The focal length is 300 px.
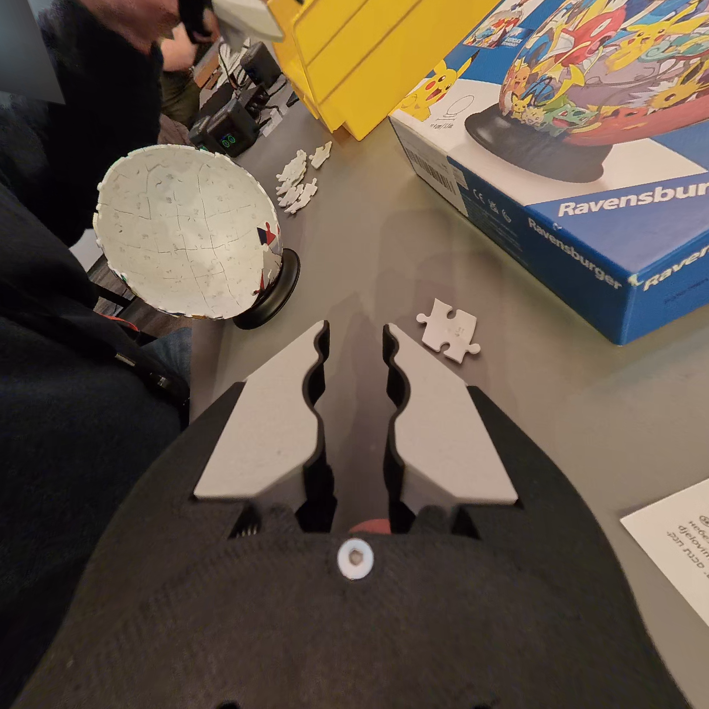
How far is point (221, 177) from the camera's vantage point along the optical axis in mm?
230

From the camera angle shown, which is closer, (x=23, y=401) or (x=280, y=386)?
(x=280, y=386)

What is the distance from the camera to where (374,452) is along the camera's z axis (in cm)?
16.0

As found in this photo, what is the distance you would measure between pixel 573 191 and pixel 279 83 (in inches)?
29.79

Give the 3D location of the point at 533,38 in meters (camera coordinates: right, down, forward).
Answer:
(0.088, -0.156, 0.147)

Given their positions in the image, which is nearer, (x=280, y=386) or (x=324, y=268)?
(x=280, y=386)

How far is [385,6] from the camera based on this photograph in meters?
0.223

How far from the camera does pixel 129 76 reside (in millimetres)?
327

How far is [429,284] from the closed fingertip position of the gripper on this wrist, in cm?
6.3

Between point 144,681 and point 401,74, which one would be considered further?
point 401,74

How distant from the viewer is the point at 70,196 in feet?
1.248

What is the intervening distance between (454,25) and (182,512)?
370mm

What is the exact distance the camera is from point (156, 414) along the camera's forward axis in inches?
10.62

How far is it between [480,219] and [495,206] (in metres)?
0.031

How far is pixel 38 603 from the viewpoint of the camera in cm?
16.5

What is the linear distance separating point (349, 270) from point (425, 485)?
0.192m

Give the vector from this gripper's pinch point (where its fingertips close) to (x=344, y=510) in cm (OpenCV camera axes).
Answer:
(-0.6, 9.6, 0.3)

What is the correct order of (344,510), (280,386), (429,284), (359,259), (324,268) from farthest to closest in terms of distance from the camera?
(324,268) > (359,259) > (429,284) > (344,510) > (280,386)

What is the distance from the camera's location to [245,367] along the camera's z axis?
0.845ft

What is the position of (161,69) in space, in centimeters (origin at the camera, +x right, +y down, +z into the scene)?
(-22.5, -33.3, 34.7)

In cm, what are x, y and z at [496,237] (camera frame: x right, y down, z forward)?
(7.7, -6.3, 16.1)

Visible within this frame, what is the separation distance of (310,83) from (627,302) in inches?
11.48

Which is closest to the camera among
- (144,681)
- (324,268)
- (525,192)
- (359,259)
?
(144,681)

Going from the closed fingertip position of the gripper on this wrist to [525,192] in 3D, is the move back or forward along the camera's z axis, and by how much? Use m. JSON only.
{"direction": "back", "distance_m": 0.036}

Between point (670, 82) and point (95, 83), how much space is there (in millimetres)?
487

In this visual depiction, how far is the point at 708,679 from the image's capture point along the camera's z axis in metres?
0.080

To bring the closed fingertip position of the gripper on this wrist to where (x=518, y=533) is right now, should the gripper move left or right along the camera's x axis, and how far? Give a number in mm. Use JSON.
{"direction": "right", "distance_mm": 31}
